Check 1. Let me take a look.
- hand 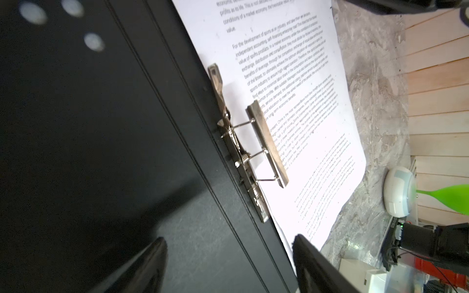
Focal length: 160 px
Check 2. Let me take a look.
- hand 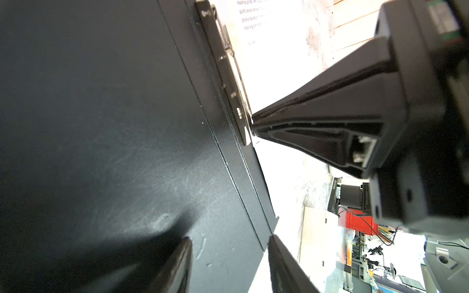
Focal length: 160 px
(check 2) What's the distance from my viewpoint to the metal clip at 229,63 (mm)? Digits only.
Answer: 111
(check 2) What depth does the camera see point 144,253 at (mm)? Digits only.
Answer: 79
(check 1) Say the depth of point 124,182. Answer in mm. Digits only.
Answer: 93
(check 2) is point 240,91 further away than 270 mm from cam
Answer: Nope.
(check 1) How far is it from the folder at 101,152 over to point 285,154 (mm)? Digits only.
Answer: 150
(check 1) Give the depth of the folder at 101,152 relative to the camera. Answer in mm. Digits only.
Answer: 86
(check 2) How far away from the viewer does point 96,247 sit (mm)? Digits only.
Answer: 65
